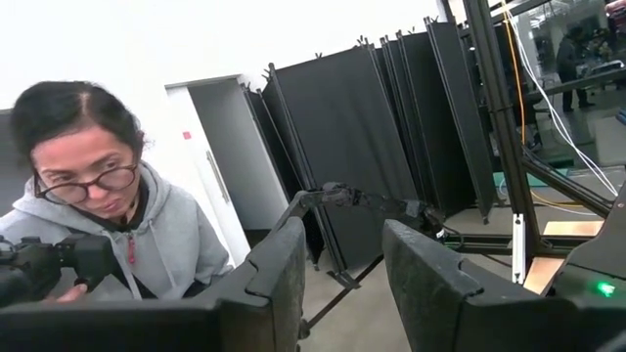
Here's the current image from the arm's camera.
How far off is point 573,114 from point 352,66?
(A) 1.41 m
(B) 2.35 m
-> B
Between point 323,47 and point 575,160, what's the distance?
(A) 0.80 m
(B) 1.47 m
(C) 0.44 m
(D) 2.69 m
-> D
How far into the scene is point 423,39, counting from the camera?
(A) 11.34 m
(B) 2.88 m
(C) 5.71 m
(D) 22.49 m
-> B
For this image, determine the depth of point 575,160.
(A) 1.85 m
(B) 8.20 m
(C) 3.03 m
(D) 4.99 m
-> C
